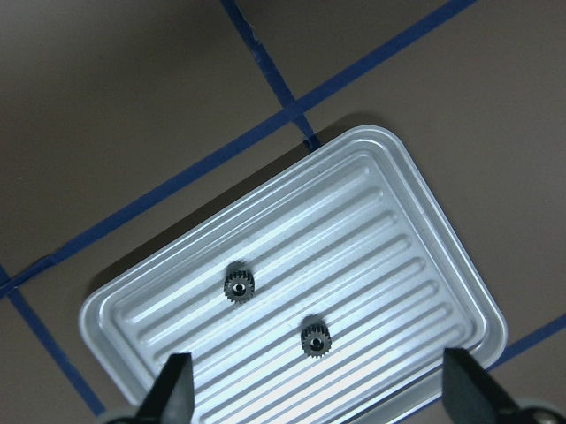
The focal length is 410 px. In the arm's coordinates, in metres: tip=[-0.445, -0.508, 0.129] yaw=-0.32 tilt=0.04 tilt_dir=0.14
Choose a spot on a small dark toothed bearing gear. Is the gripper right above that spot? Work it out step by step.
Small dark toothed bearing gear: pixel (239, 284)
Going straight down, the gripper lands at: (295, 274)
Error right in the image ≈ -0.041 m
Error up in the image ≈ -0.004 m
Image right, in the arm's axes = (cos(yaw), sin(yaw)) = (cos(-0.32), sin(-0.32)) = (0.949, -0.315)
Image up, in the arm's axes = (-sin(yaw), cos(yaw)) = (0.315, 0.949)
Move = error right × image right + error up × image up = -0.041 × (0.949, -0.315) + (-0.004) × (0.315, 0.949) = (-0.040, 0.009) m
Goal = tip + move = (-0.445, -0.508) + (-0.040, 0.009) = (-0.485, -0.499) m
Distance to move = √((-0.040)² + 0.009²) = 0.041 m
Lined up (within 0.02 m)? 0.041 ≥ 0.02, so no
